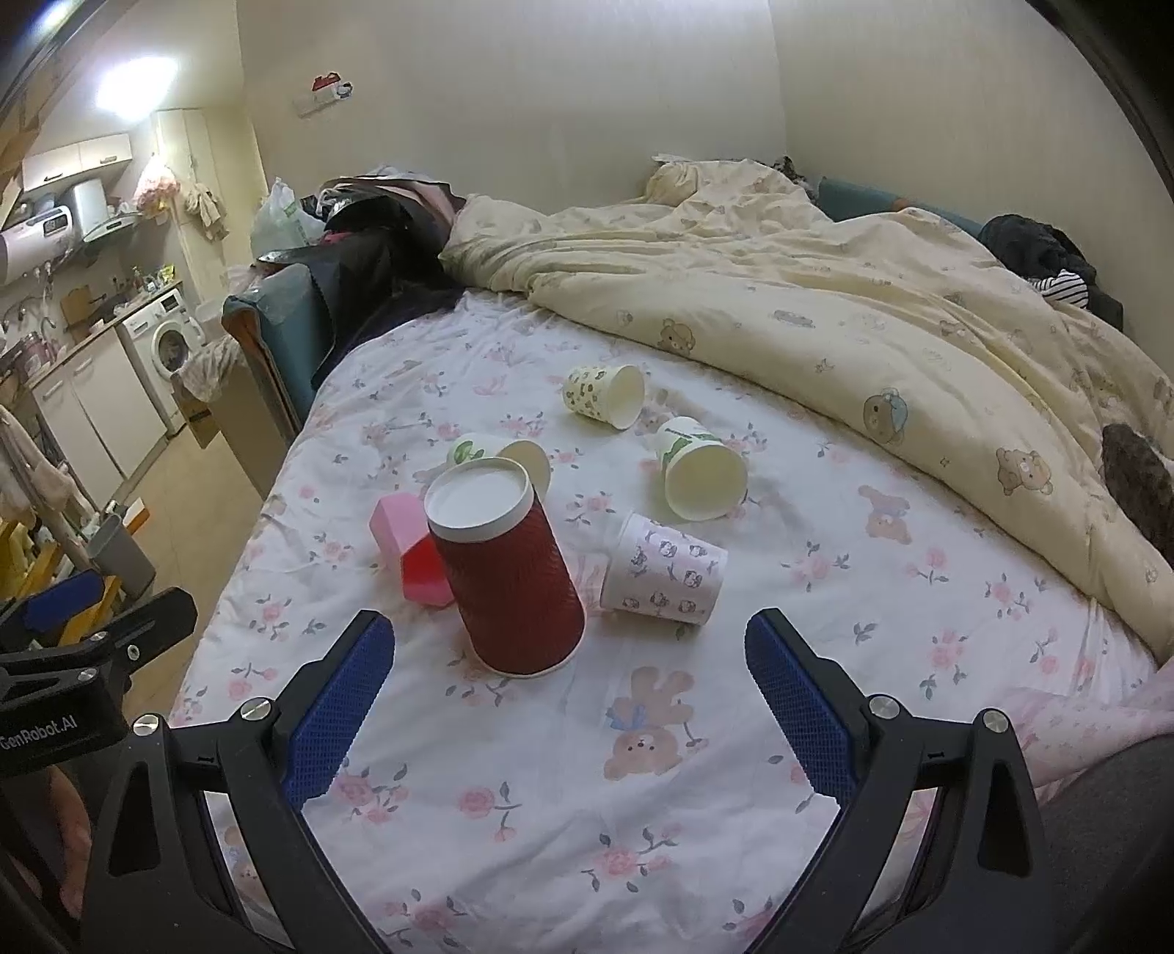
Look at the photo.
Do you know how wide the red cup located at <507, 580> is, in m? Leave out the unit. 0.066
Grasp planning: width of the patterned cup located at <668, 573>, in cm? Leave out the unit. 7.2
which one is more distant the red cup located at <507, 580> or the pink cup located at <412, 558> pink cup
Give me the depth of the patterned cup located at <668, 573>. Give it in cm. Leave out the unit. 26.8
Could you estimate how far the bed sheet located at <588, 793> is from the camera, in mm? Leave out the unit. 210
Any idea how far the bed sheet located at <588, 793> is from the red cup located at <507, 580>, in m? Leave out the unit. 0.131
